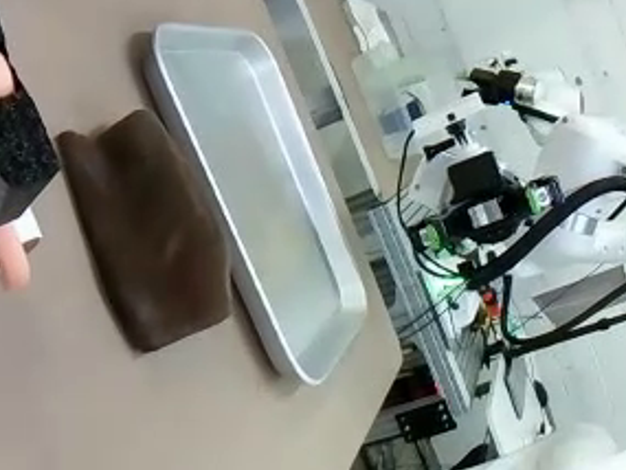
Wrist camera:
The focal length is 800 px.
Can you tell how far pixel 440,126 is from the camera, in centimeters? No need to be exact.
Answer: Estimated at 83 cm.
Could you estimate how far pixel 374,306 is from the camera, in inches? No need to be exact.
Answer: About 41 in from the camera.
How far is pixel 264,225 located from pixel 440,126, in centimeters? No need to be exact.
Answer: Close to 21 cm.
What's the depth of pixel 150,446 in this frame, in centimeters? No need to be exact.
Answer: Estimated at 51 cm.
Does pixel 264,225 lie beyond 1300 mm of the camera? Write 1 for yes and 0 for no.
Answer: 0
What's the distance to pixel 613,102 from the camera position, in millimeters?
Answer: That's 3358 mm.
